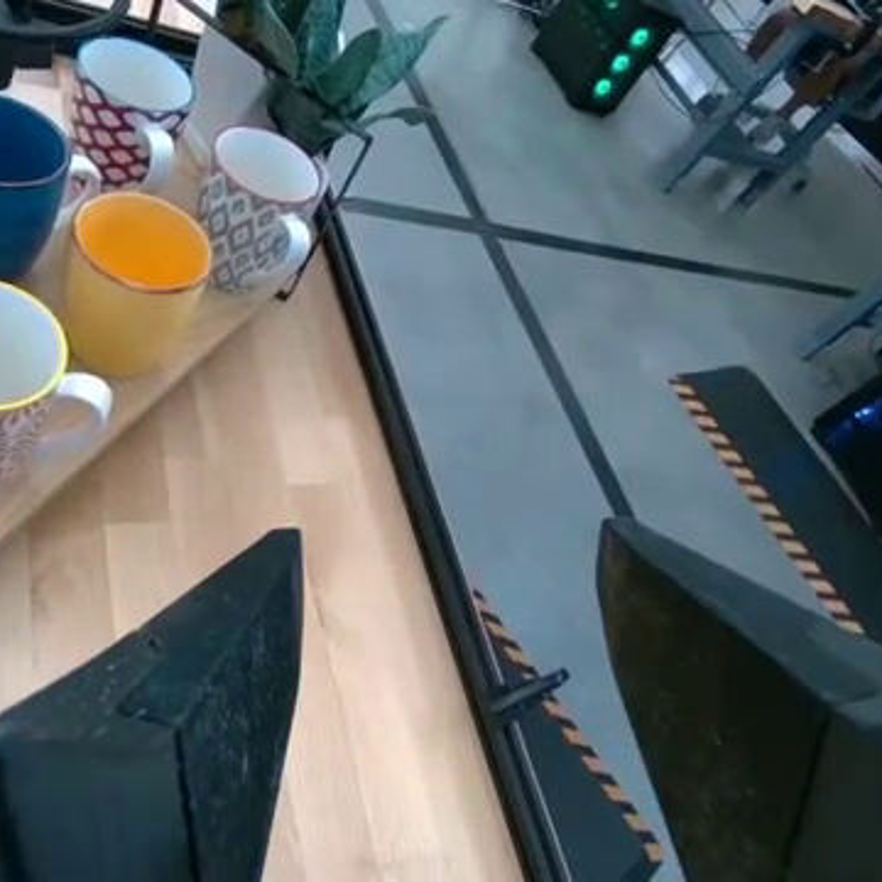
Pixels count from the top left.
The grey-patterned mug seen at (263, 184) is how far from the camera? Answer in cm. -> About 55.6 cm.
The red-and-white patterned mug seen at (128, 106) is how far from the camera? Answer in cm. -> About 54.3 cm.
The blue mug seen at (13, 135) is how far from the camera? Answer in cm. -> About 50.3 cm.
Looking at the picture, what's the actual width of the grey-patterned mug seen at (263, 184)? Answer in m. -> About 0.075 m, judging by the image.
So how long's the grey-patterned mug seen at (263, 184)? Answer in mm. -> It's 117 mm long.
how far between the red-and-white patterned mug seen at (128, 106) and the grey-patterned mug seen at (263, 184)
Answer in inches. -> Around 4.1 in.
